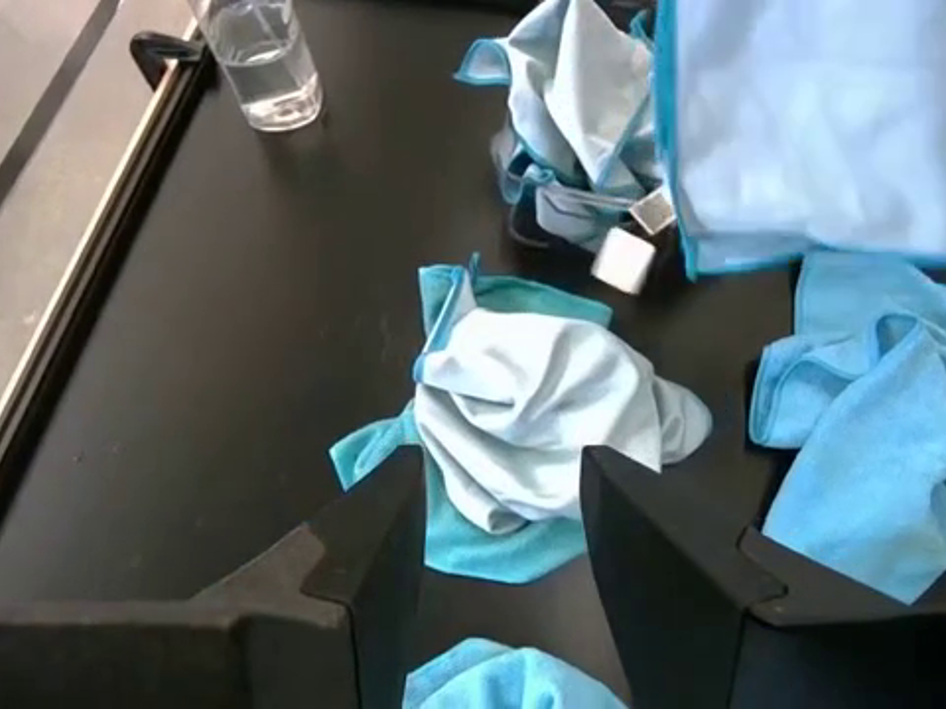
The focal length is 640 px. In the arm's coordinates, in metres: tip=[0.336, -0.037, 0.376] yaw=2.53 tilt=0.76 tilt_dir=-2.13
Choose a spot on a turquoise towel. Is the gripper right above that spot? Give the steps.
Turquoise towel: pixel (513, 558)
Spot straight below the gripper: (488, 598)
Offset right in the picture ≈ 0.018 m
Offset up in the picture ≈ 0.026 m
Picture right, in the arm's axes = (cos(yaw), sin(yaw)) = (cos(2.53), sin(2.53)) = (-0.819, 0.574)
Picture up, in the arm's axes = (-sin(yaw), cos(yaw)) = (-0.574, -0.819)
Move = offset right × picture right + offset up × picture up = 0.018 × (-0.819, 0.574) + 0.026 × (-0.574, -0.819) = (-0.030, -0.011) m
Goal = tip + move = (0.336, -0.037) + (-0.030, -0.011) = (0.306, -0.048) m
Distance to move = √((-0.030)² + (-0.011)²) = 0.032 m
Lined up (within 0.02 m)? 0.032 ≥ 0.02, so no
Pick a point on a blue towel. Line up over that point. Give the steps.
Blue towel: pixel (868, 392)
Spot straight below the gripper: (488, 598)
Offset right in the picture ≈ 0.264 m
Offset up in the picture ≈ 0.129 m
Picture right, in the arm's axes = (cos(yaw), sin(yaw)) = (cos(2.53), sin(2.53)) = (-0.819, 0.574)
Picture up, in the arm's axes = (-sin(yaw), cos(yaw)) = (-0.574, -0.819)
Move = offset right × picture right + offset up × picture up = 0.264 × (-0.819, 0.574) + 0.129 × (-0.574, -0.819) = (-0.290, 0.046) m
Goal = tip + move = (0.336, -0.037) + (-0.290, 0.046) = (0.046, 0.009) m
Distance to move = √((-0.290)² + 0.046²) = 0.294 m
Lined up before moving (within 0.02 m)? 0.294 ≥ 0.02, so no
